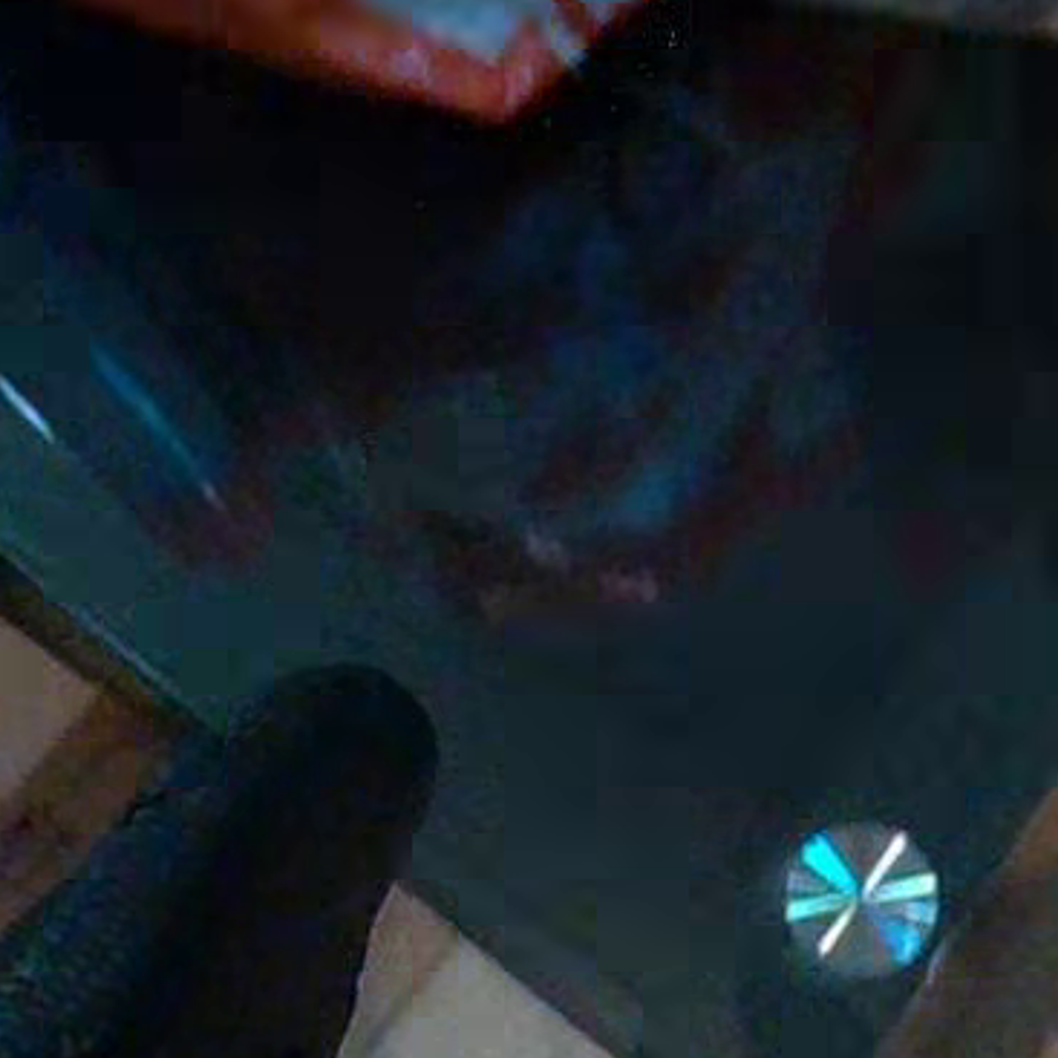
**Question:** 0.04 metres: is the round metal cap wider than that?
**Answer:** no

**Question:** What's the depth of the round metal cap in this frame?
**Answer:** 0.220 metres

